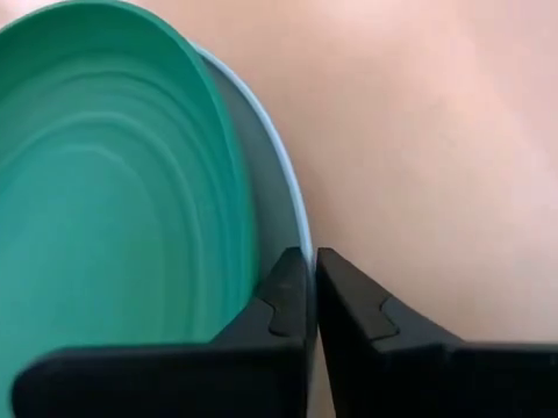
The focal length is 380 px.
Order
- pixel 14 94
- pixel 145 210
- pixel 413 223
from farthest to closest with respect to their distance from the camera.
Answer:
pixel 14 94
pixel 145 210
pixel 413 223

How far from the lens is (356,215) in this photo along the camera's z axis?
0.424 ft

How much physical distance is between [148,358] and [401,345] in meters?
0.039

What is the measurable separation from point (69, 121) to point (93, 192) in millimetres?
39

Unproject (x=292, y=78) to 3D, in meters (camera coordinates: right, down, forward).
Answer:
(0.005, -0.055, 0.159)

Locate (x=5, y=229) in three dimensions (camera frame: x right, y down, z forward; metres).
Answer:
(-0.128, 0.009, 0.172)

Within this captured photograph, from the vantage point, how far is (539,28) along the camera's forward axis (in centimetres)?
12.5

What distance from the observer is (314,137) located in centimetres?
14.5

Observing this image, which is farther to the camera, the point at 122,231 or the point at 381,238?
the point at 122,231

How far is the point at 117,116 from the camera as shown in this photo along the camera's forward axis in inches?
6.35

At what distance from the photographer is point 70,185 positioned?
163 millimetres

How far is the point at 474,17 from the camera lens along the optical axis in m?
0.135

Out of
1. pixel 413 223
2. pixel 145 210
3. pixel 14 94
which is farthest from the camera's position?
pixel 14 94

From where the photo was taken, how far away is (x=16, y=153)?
17.9 centimetres

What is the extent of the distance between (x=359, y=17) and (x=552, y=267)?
0.376 ft

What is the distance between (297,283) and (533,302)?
69 mm

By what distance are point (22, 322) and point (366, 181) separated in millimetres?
152

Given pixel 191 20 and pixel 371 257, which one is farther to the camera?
pixel 191 20

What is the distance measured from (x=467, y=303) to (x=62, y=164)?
16.9 centimetres

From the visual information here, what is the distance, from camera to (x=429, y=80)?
0.442 feet

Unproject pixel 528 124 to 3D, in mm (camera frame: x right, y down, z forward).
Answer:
(77, -26, 118)

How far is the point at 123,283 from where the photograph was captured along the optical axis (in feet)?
0.471
